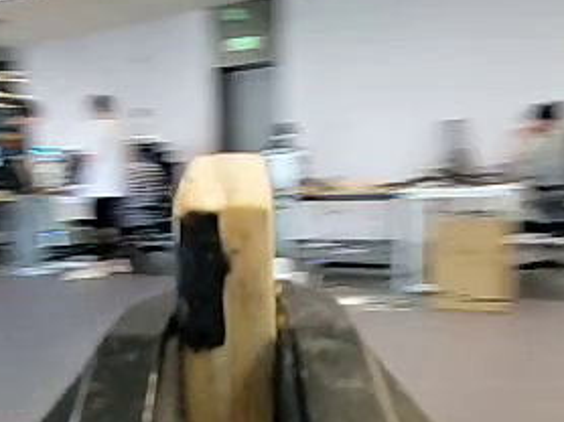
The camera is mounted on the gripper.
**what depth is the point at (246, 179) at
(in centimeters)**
The point at (246, 179) sits about 8 centimeters away.

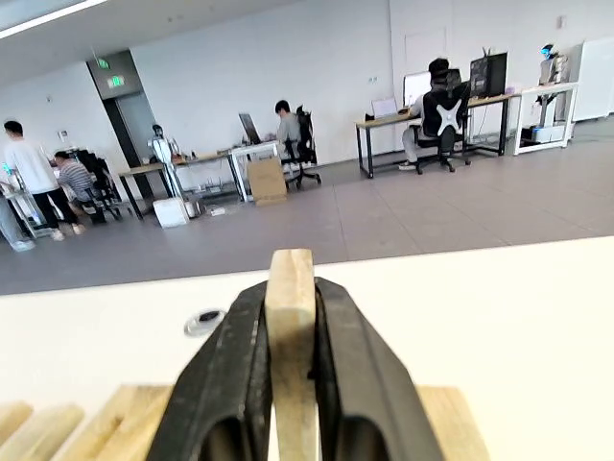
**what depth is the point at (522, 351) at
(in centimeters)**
The point at (522, 351) sits about 25 centimeters away.

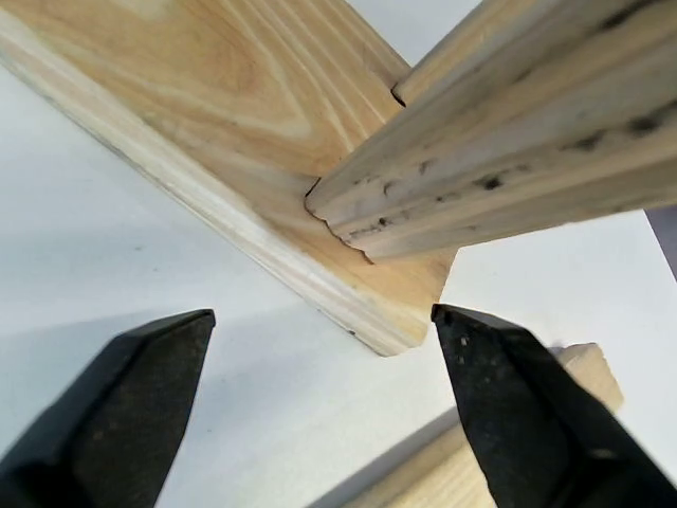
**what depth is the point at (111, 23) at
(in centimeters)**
The point at (111, 23) sits about 11 centimeters away.

